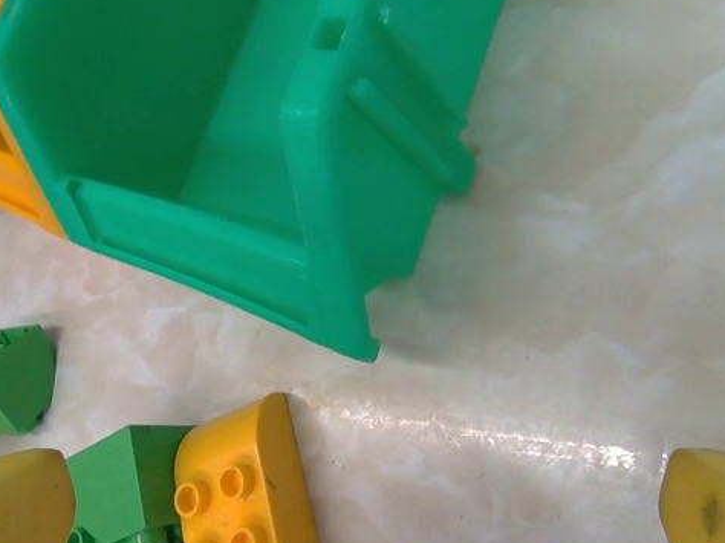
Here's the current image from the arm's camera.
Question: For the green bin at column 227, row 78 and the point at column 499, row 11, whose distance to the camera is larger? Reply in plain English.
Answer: Of the green bin at column 227, row 78 and the point at column 499, row 11, the one farther from the camera is the green bin at column 227, row 78.

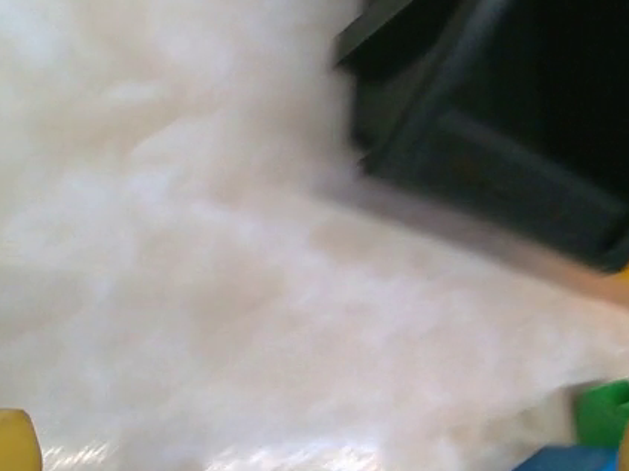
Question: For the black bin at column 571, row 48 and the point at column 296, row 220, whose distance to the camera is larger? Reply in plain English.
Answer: Of the black bin at column 571, row 48 and the point at column 296, row 220, the one farther from the camera is the black bin at column 571, row 48.

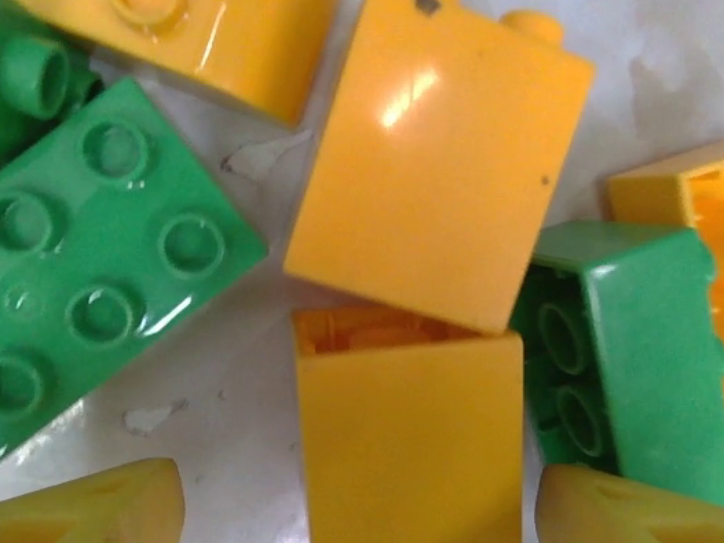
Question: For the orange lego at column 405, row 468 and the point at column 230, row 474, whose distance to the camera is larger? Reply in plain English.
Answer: Of the orange lego at column 405, row 468 and the point at column 230, row 474, the one farther from the camera is the point at column 230, row 474.

